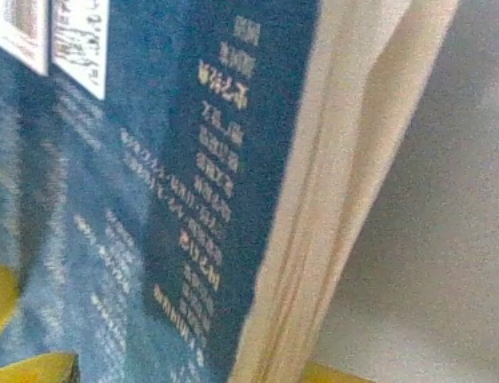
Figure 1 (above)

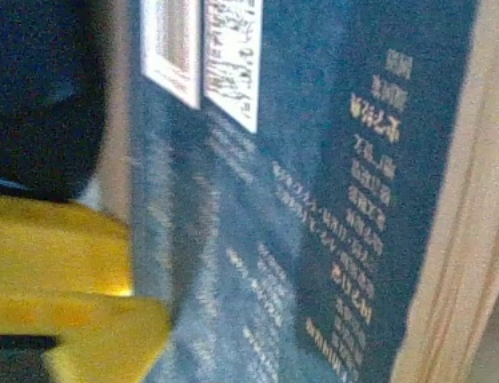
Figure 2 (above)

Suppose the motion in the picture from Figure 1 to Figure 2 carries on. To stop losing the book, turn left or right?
right
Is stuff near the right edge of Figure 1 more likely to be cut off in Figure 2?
yes
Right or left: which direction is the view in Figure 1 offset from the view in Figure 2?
right
